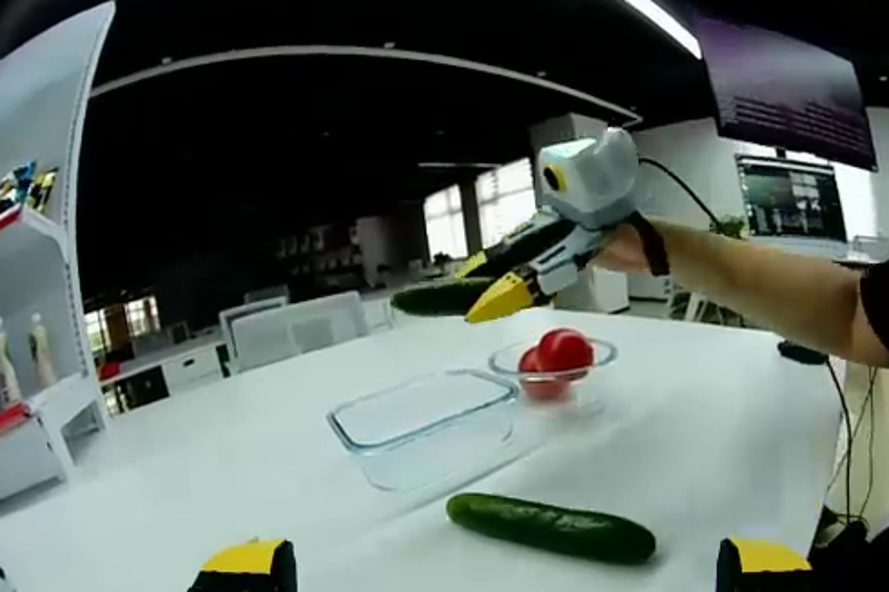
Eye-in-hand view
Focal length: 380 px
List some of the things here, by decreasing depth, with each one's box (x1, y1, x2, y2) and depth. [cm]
- white chair: [555, 267, 630, 312], 414.3 cm
- white chair: [363, 298, 394, 332], 253.7 cm
- white chair: [232, 292, 368, 372], 102.0 cm
- black monitor: [737, 156, 847, 243], 71.8 cm
- clear glass bowl: [488, 338, 619, 412], 53.6 cm
- red tomato: [519, 347, 570, 401], 51.6 cm
- red tomato: [537, 329, 593, 372], 43.1 cm
- clear glass container: [328, 370, 519, 490], 35.5 cm

